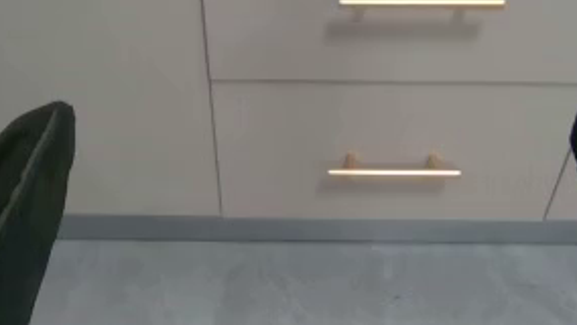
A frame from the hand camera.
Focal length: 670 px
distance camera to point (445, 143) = 721 millimetres
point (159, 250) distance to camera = 887 millimetres
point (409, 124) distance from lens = 705 millimetres
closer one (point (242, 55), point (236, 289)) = point (242, 55)
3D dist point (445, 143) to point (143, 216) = 396 millimetres
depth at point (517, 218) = 808 millimetres
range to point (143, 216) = 864 millimetres
